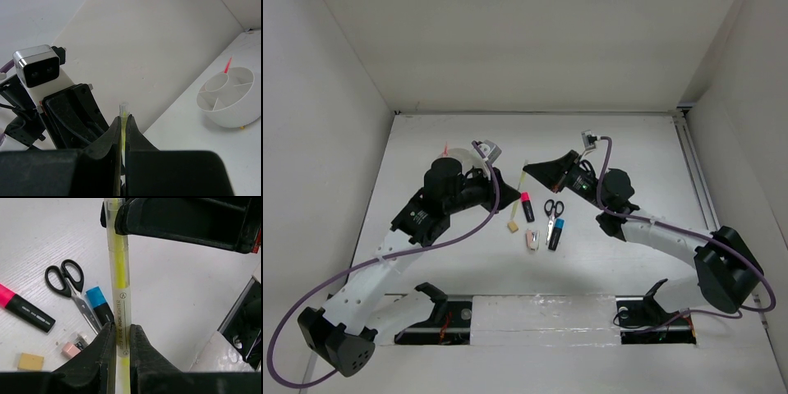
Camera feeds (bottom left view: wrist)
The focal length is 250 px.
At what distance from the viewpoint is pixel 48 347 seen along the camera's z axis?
38.2 centimetres

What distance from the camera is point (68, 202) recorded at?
483 mm

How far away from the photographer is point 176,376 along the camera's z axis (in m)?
0.034

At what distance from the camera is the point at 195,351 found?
48.4 cm

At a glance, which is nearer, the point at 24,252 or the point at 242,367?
the point at 24,252

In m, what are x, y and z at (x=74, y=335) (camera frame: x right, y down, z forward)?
(-0.091, 0.065, 0.403)

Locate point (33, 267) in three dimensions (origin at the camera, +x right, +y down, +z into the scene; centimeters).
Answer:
(-16.1, -4.7, 41.4)

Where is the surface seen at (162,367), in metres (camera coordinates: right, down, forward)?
(0.011, 0.023, 0.080)

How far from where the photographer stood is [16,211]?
0.436 metres

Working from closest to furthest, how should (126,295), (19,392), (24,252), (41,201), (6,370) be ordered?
(19,392) < (126,295) < (6,370) < (24,252) < (41,201)

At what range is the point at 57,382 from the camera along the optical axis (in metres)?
0.040

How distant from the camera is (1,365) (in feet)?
1.147

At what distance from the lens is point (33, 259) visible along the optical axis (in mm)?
419

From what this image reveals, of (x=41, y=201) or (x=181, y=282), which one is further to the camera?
(x=181, y=282)

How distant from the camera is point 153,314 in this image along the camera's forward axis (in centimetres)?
47.5

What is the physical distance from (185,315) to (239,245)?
1.196ft

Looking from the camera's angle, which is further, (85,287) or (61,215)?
(61,215)

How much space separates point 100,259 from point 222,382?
1.470 feet

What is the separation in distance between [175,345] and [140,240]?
0.738 feet

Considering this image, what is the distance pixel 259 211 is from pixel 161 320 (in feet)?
1.149

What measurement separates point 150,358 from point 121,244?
0.180ft

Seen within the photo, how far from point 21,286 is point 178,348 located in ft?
0.979

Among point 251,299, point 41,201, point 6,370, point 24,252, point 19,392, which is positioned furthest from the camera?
point 251,299
